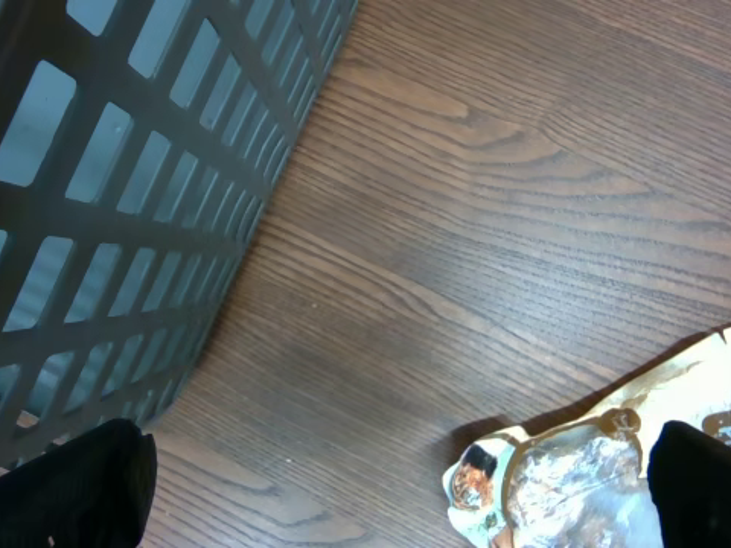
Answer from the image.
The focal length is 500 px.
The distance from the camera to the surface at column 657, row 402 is 30.9 cm.
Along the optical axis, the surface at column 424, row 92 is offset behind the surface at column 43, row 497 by 26.3 cm.
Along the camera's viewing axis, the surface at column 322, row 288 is 33.4 cm out.
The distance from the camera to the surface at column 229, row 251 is 28.5 cm.
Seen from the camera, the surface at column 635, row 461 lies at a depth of 29.4 cm.
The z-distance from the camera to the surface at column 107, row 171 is 13.6 cm.
